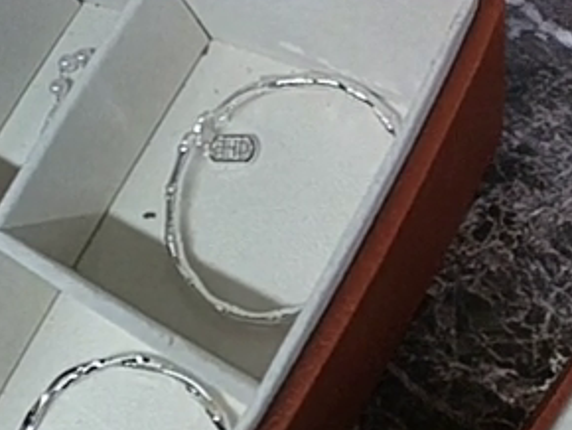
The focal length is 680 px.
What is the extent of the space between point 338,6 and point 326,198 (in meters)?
0.05

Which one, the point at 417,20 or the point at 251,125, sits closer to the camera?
the point at 417,20

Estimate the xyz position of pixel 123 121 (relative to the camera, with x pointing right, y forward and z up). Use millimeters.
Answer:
(-42, 172, 25)

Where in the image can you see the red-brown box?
[399,286]

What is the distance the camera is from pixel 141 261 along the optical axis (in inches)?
6.83

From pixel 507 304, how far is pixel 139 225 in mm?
96

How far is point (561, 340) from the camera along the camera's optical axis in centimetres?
14.6

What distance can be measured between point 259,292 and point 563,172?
0.08 m

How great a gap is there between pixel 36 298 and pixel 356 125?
9.4cm

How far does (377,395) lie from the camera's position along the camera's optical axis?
0.15 meters

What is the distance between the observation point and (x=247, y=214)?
17.0 cm

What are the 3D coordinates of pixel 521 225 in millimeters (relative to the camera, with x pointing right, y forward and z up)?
(57, 157, -2)

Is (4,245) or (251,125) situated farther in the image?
(251,125)

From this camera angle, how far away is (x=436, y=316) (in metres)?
0.15

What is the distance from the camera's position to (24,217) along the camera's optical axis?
15.3 cm

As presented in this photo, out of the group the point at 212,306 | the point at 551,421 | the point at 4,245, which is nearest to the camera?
the point at 551,421

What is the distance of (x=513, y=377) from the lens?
146 mm

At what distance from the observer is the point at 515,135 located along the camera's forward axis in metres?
0.17
